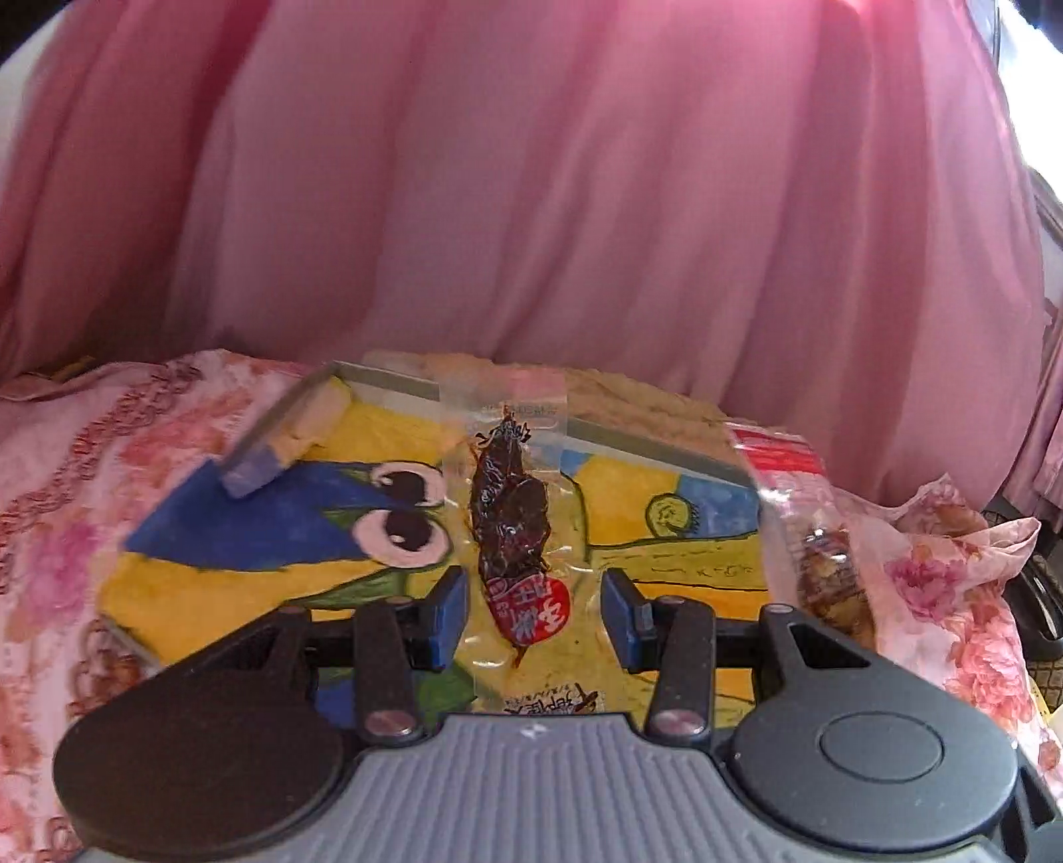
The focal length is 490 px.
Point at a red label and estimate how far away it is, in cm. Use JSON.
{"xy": [529, 609], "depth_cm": 15.1}
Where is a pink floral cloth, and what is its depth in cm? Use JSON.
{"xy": [112, 465], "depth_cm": 25.1}
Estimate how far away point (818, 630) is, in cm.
7.9
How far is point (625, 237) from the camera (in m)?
0.410
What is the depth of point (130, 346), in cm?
40.2
